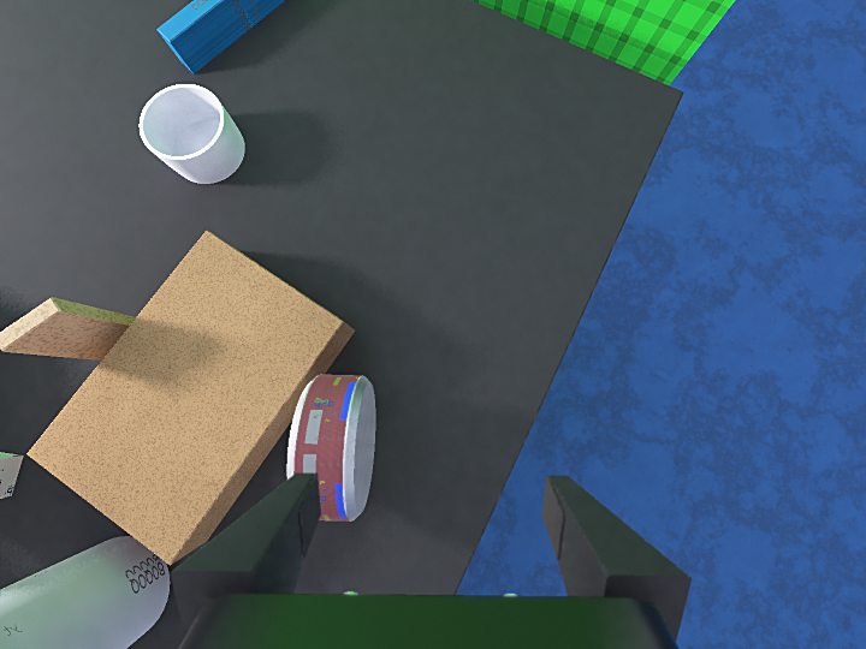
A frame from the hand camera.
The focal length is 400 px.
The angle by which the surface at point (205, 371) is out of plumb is 90°.
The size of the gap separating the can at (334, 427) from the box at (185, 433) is 8 millimetres.
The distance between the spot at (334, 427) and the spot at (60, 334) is 181 millimetres.
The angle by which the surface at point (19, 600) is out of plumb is 0°.
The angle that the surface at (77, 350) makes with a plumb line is 0°.
